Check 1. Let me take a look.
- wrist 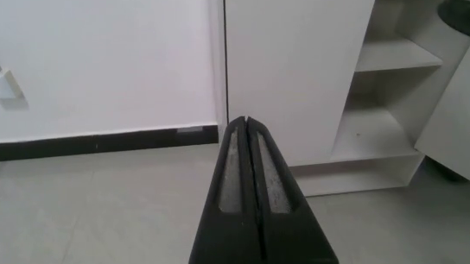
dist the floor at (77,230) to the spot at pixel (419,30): 818mm.
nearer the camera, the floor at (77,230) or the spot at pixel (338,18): The spot at pixel (338,18).
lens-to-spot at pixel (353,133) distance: 641mm.
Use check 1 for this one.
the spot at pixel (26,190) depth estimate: 646mm.
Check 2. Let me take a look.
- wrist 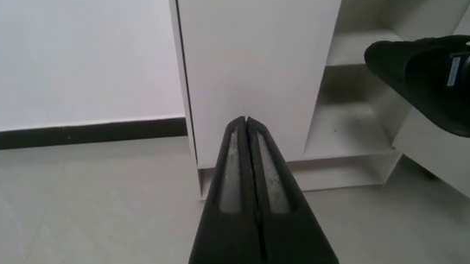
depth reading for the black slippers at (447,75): 303mm.
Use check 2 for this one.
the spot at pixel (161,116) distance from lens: 696mm.
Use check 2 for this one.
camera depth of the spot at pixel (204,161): 509mm.
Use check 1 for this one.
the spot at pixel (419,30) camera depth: 582mm.
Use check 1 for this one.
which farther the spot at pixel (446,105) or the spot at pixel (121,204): The spot at pixel (121,204).
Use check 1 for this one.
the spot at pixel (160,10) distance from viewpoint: 567mm.
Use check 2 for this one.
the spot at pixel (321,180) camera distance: 643mm.
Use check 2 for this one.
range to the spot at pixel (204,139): 473mm.
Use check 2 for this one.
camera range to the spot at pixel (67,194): 607mm.
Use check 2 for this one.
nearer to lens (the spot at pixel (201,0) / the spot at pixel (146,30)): The spot at pixel (201,0).
